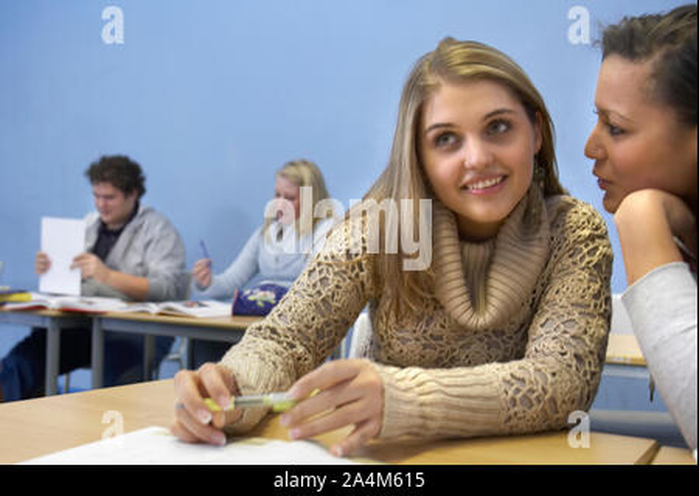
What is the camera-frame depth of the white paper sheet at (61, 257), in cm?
282.8
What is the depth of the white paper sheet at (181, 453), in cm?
72.8
